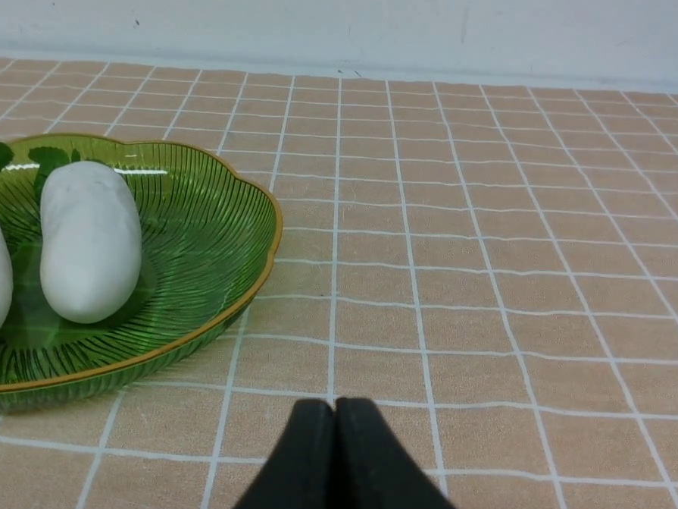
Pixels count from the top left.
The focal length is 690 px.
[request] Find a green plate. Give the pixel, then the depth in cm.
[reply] (214,215), 42.3 cm
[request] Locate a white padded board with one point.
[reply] Not visible
